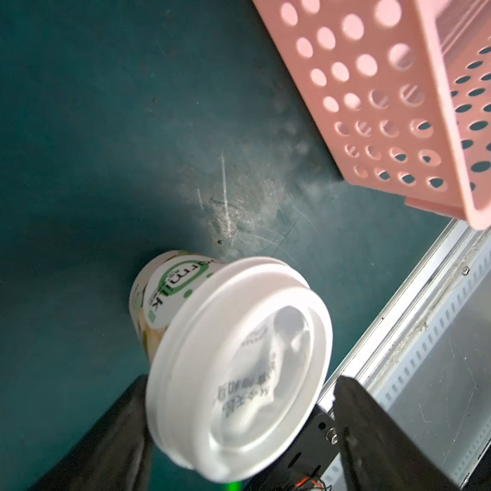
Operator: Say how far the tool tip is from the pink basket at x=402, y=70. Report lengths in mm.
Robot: 119 millimeters.
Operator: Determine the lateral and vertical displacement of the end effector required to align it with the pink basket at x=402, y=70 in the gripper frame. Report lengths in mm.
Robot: Right: 55 millimeters and up: 94 millimeters.
